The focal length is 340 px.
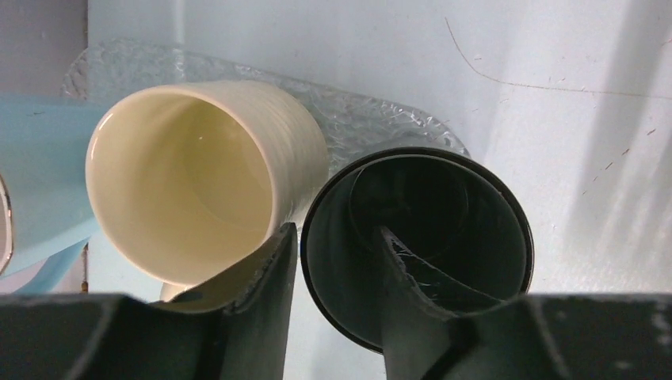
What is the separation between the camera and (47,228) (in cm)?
14.4

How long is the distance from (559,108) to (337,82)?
13.0 centimetres

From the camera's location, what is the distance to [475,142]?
206mm

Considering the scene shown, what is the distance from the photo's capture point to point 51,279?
19.9cm

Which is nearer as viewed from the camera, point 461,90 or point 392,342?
point 392,342

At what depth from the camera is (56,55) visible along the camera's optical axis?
0.237 metres

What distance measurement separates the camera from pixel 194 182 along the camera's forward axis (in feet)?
0.747

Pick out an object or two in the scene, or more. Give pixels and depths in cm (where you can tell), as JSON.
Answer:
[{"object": "cream mug", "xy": [190, 169], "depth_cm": 22.5}, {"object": "clear patterned disc", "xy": [381, 119]}, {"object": "dark mug", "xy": [429, 229], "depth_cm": 21.0}]

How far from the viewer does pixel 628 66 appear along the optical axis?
0.185 metres

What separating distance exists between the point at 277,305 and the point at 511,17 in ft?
0.636

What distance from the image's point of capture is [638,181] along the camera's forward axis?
0.648 feet

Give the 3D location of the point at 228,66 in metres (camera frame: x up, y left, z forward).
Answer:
(0.080, 0.070, 0.217)

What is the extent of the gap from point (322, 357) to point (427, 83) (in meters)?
0.211

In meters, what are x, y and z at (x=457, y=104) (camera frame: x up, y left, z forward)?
(0.051, -0.071, 0.202)

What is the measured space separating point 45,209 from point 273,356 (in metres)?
0.121

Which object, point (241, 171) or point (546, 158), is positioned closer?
point (546, 158)

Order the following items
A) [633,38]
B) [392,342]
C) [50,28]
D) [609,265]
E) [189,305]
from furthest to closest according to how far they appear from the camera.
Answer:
[50,28] → [609,265] → [633,38] → [392,342] → [189,305]

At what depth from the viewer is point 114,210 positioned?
0.521 ft
